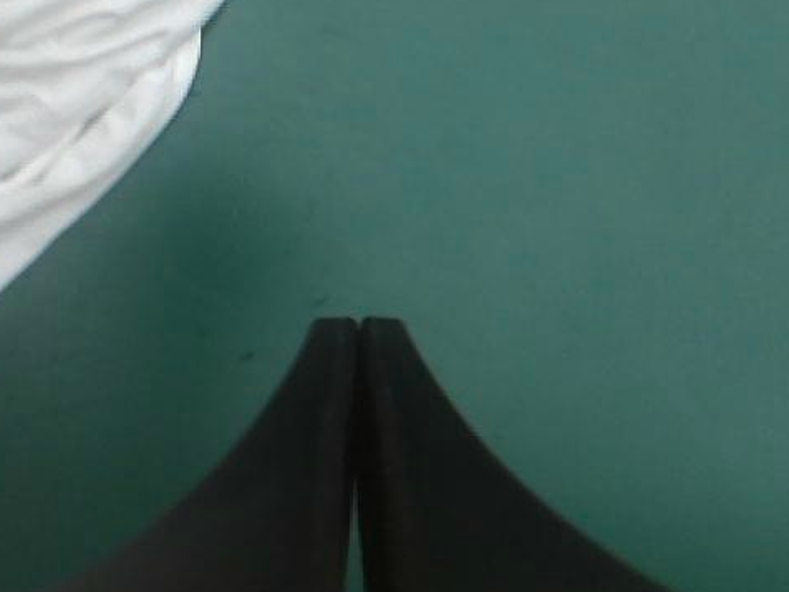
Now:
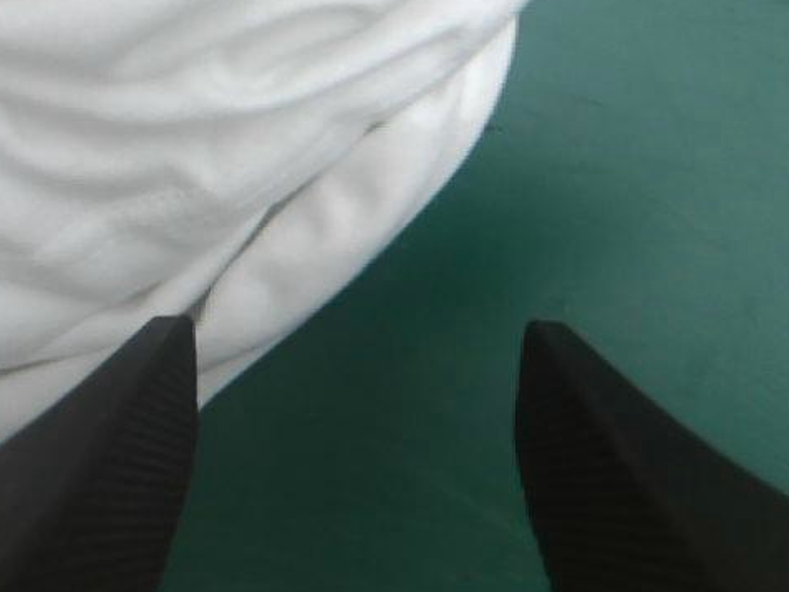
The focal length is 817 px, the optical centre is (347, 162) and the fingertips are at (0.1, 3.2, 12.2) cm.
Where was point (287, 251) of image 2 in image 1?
[90, 144]
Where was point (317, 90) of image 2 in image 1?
[99, 53]
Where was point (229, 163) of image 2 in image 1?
[58, 91]
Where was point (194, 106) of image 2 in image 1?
[41, 58]
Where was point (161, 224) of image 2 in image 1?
[25, 125]
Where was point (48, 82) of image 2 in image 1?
out of view
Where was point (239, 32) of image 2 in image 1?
[61, 25]
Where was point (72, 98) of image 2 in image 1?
out of view
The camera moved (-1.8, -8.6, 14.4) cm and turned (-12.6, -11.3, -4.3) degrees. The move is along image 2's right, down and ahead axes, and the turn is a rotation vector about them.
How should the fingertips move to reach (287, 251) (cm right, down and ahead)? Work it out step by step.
Match in image 1: (90, 144)
Lens distortion: small
Corrected for the turn = (90, 144) rotated by (12.6, 11.3, 4.3) degrees = (263, -49)
Disparity in y = -49 - 251 = -300 px
Pixels from centre = -49 - 162 = -211 px
Depth = (focal length · move down - pixels from centre · move ahead) / disparity = (817 · (-8.6) - (-211) · 14.4) / (-300) = (-7026.2 - (-3038.4)) / (-300) = -3987.8 / (-300) = 13.3 cm
Right of the camera = (x - centre x) · depth / focal length = (287 - 347) · 13.3 / 817 = -1.0 cm
Down from the camera = (y - centre y) · depth / focal length = (251 - 162) · 13.3 / 817 = 1.4 cm
Offset = (right, down, depth) - fingertips = (-1.0, 1.4, 13.3) - (0.1, 3.2, 12.2) = (-1.1, -1.8, 1.1) cm
Between the fingers? no
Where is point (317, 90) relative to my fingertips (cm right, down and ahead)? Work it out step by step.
Match in image 1: (99, 53)
Lens distortion: small
Corrected for the turn = (99, 53) rotated by (12.6, 11.3, 4.3) degrees = (274, -144)
Disparity in y = -144 - 90 = -234 px
Pixels from centre = -144 - 162 = -306 px
Depth = (focal length · move down - pixels from centre · move ahead) / disparity = (817 · (-8.6) - (-306) · 14.4) / (-234) = (-7026.2 - (-4406.4)) / (-234) = -2619.8 / (-234) = 11.2 cm
Right of the camera = (x - centre x) · depth / focal length = (317 - 347) · 11.2 / 817 = -0.4 cm
Down from the camera = (y - centre y) · depth / focal length = (90 - 162) · 11.2 / 817 = -1.0 cm
Offset = (right, down, depth) - fingertips = (-0.4, -1.0, 11.2) - (0.1, 3.2, 12.2) = (-0.5, -4.2, -1.0) cm
Between the fingers? no
